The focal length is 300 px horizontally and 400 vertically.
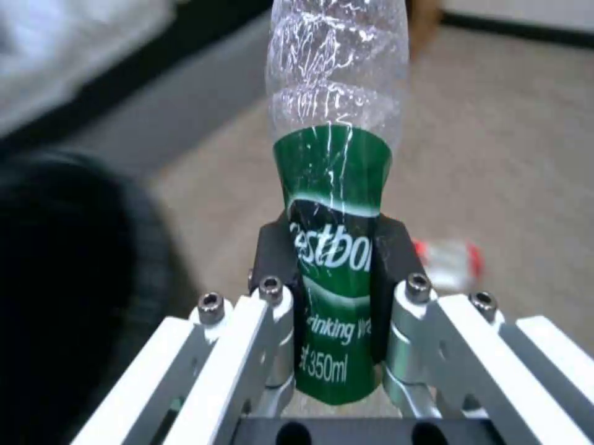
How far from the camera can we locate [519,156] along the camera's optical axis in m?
0.817

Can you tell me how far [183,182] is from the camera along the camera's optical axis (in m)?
0.882

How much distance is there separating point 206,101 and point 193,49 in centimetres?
12.3

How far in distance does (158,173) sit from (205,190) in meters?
0.179

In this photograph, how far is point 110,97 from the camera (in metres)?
0.777

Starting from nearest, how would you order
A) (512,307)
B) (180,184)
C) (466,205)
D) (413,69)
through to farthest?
(512,307) → (466,205) → (180,184) → (413,69)

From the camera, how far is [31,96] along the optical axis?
595 millimetres

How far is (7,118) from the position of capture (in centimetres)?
59.1

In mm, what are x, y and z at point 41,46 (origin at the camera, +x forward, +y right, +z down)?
(574, -492, -257)

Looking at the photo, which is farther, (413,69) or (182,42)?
(413,69)

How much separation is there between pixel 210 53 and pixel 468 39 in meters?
1.026

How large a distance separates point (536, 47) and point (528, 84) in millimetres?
242

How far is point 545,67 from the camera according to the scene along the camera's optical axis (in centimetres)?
105.1

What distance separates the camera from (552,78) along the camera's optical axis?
3.323ft

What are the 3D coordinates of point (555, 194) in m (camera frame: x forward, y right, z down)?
(0.728, 0.626, -0.056)

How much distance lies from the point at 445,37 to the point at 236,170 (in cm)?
99.9

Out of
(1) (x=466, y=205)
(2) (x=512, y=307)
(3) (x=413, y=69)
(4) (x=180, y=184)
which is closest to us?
(2) (x=512, y=307)

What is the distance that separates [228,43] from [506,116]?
0.884 metres

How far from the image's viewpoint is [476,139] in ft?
2.856

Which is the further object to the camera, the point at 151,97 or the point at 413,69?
the point at 413,69

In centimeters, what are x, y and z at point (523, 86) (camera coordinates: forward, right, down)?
(100.1, 75.2, -34.9)

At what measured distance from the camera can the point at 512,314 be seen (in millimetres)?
571

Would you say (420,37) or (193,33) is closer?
(193,33)
